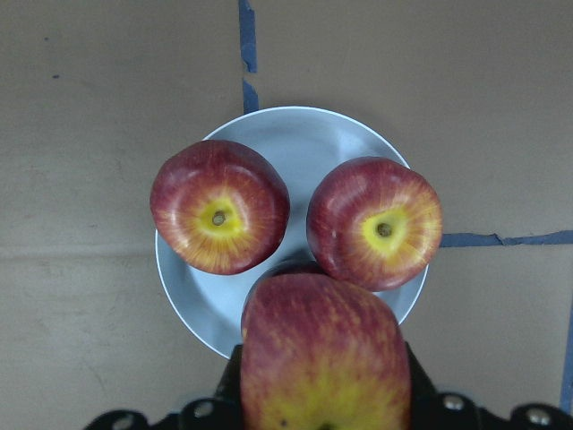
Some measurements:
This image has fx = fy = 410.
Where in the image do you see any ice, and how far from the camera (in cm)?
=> I can't find the ice in this picture.
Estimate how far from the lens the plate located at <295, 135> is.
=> Somewhere near 26.9 cm.
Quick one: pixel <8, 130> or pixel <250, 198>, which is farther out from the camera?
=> The more distant is pixel <8, 130>.
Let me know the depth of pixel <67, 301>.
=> Depth: 30.0 cm.
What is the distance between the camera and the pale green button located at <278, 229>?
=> I can't find the pale green button in this picture.
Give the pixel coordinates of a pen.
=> I don't see a pen.
